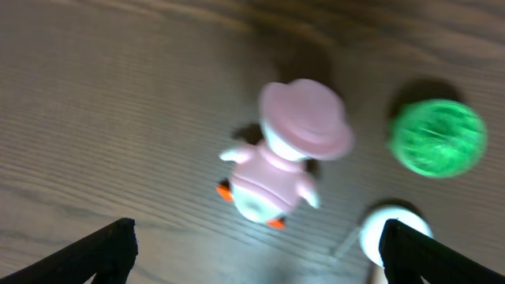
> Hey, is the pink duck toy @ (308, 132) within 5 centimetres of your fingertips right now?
nope
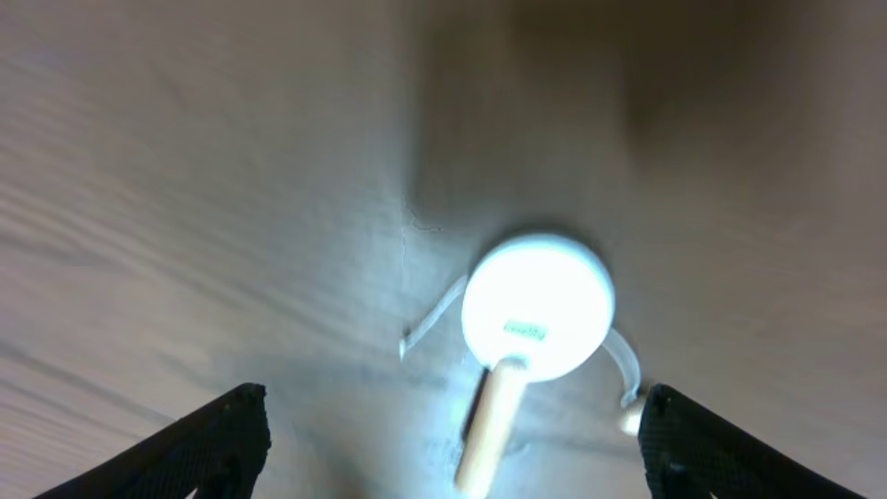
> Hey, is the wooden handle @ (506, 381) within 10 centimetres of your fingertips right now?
yep
